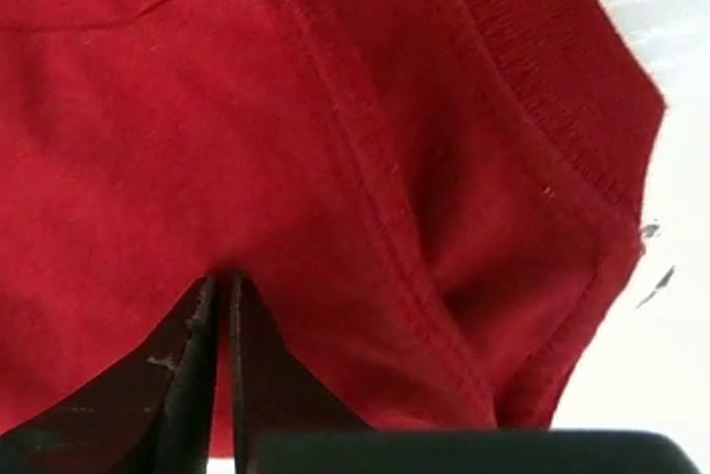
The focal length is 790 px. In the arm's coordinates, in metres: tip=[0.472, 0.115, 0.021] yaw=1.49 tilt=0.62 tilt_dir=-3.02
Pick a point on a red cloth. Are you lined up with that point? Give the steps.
Red cloth: pixel (3, 31)
Where the gripper would land, going straight down: (223, 298)
Error right in the image ≈ -0.039 m
Error up in the image ≈ 0.049 m
Image right, in the arm's axes = (cos(yaw), sin(yaw)) = (cos(1.49), sin(1.49)) = (0.081, 0.997)
Image up, in the arm's axes = (-sin(yaw), cos(yaw)) = (-0.997, 0.081)
Move = error right × image right + error up × image up = -0.039 × (0.081, 0.997) + 0.049 × (-0.997, 0.081) = (-0.052, -0.035) m
Target = tip + move = (0.472, 0.115) + (-0.052, -0.035) = (0.420, 0.080) m
Distance to move = √((-0.052)² + (-0.035)²) = 0.063 m
Lined up (within 0.02 m)? 0.063 ≥ 0.02, so no
